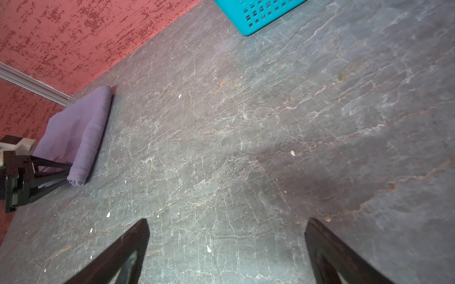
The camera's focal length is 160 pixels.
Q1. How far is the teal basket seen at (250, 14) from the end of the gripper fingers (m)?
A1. 0.272 m

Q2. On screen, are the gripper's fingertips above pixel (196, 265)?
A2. yes

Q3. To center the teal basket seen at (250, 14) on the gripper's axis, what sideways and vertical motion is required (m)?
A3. right by 0.042 m, up by 0.136 m

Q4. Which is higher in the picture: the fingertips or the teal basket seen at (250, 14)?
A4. the teal basket seen at (250, 14)

